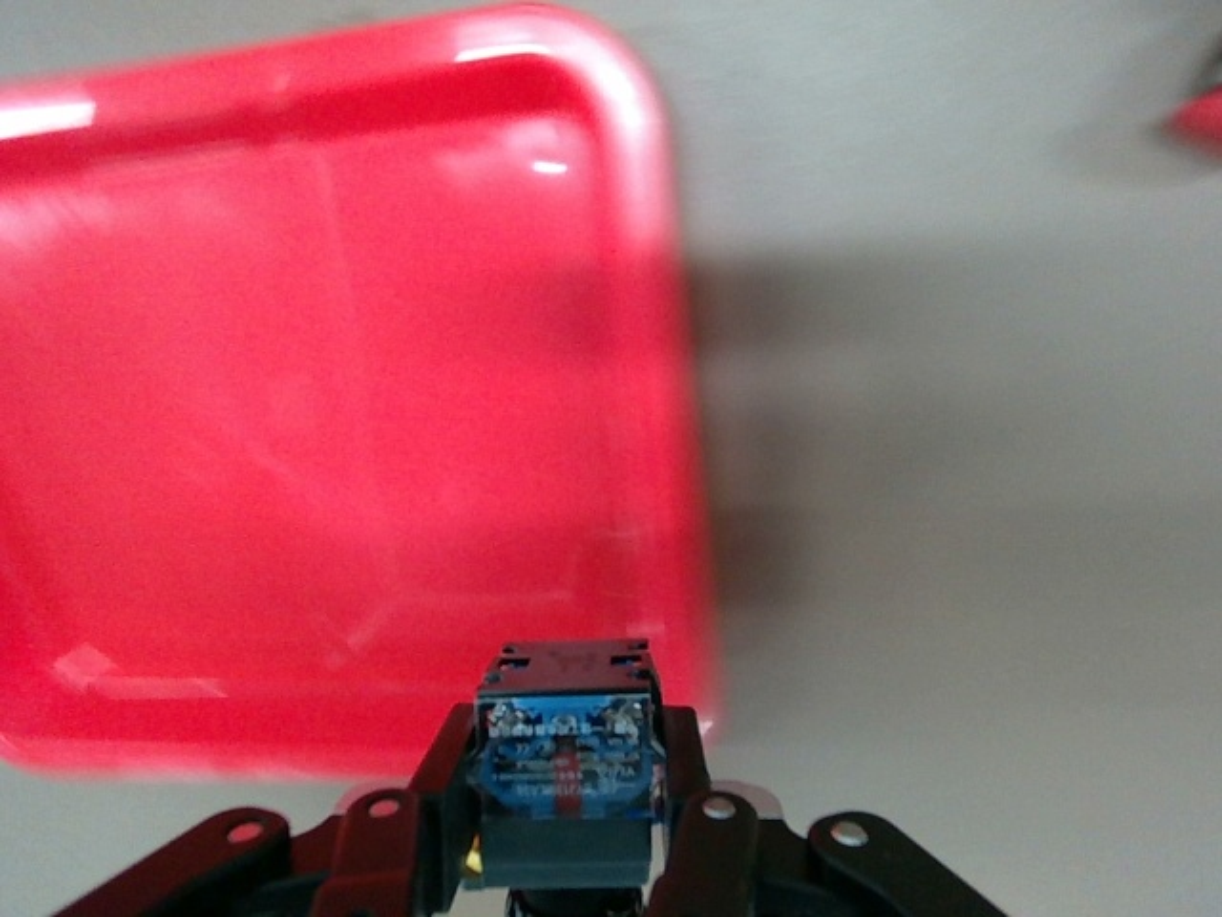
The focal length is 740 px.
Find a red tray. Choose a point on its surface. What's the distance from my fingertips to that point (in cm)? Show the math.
Where the fingertips would meet: at (570, 746), depth ≈ 16.4 cm
Red tray: at (350, 430), depth ≈ 28.1 cm
Forward = object depth - fingertip depth = 28.1 - 16.4 = 11.7 cm
Right of the fingertips ≈ -9.1 cm
Down from the fingertips ≈ -7.6 cm
Distance = √(forward² + right² + down²) = √(11.7² + (-9.1)² + (-7.6)²) = 16.7 cm
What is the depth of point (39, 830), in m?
0.407
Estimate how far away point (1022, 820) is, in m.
0.313
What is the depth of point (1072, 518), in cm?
25.9
